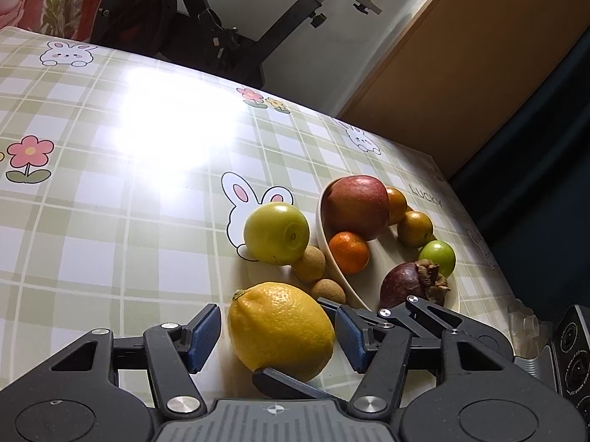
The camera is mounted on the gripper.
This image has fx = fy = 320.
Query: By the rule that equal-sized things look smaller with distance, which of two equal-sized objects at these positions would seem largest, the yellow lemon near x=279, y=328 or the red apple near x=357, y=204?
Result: the yellow lemon
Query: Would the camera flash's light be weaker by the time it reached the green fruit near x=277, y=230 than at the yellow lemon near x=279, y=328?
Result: yes
